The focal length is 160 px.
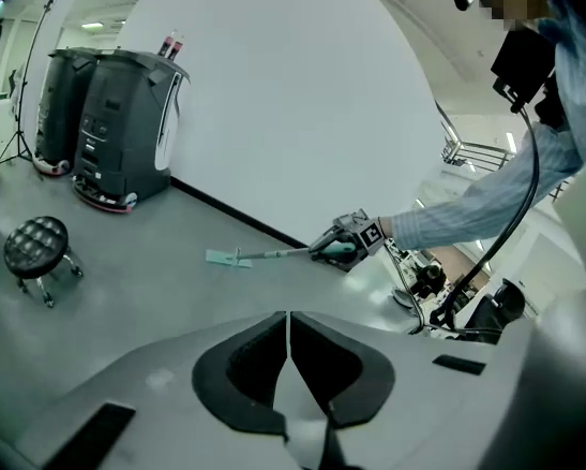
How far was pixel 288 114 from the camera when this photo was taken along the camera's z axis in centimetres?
116.9

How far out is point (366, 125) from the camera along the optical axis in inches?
48.33

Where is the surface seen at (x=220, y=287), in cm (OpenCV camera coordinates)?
(-44.4, 32.1, 91.2)

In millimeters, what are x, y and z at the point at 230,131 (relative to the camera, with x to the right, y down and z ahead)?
(-531, -902, 1205)

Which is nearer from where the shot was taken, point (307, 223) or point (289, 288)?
point (289, 288)

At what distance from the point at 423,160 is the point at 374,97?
2.773 ft

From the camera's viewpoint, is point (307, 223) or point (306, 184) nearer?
point (306, 184)

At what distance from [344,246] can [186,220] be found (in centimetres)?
127.3

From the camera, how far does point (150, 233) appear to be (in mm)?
865

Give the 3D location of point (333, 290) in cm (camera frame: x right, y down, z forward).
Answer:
(41.1, 55.5, 156.6)

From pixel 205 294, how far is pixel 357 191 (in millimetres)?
1562

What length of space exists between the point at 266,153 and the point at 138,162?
1.006m

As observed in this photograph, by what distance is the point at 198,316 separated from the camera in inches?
27.56

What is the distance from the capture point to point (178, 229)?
1048 millimetres

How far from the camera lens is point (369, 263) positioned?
292.4cm

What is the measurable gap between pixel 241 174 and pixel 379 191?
1.393 meters

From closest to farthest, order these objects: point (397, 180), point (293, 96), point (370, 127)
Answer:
point (293, 96), point (370, 127), point (397, 180)

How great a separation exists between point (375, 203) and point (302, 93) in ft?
4.147

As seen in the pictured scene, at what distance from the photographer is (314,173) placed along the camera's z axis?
144.0 centimetres

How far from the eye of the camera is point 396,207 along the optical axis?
65.31 inches

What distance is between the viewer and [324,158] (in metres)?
1.376

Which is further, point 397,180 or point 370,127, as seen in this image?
point 397,180

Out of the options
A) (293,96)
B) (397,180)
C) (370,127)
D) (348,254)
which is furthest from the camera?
(397,180)
